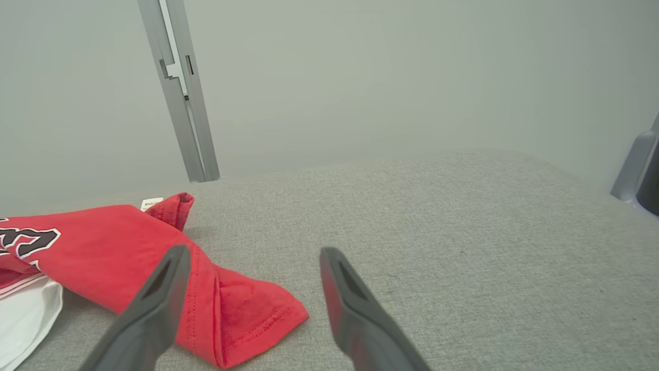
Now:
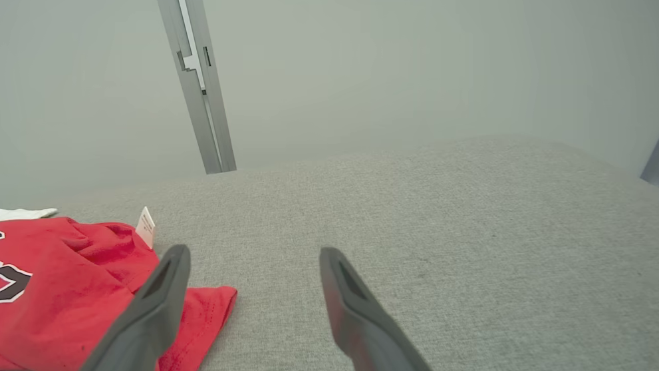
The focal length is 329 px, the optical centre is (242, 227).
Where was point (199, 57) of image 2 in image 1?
[181, 65]
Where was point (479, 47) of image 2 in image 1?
[457, 61]
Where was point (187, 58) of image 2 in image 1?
[169, 66]
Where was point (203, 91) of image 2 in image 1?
[185, 97]
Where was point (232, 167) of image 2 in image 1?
[215, 175]
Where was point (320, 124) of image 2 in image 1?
[303, 134]
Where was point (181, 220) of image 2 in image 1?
hidden
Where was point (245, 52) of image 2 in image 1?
[227, 62]
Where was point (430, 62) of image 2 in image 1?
[409, 75]
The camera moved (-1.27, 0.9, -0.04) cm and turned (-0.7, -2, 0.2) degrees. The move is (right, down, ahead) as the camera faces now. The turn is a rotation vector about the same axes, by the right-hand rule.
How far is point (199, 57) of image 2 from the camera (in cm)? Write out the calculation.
Same point in image 1: (181, 65)
Lens distortion: small
Without the rotation = (181, 65) rotated by (0.7, 2, -0.2) degrees = (192, 61)
Shift in x = 192 − 199 = -7 px, too small to triangulate
Estimated depth ≈ 64.7 cm
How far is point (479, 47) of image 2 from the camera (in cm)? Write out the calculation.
Same point in image 1: (457, 61)
Lens distortion: small
Without the rotation = (457, 61) rotated by (0.7, 2, -0.2) degrees = (475, 51)
Shift in x = 475 − 479 = -4 px, too small to triangulate
Estimated depth ≈ 60.2 cm
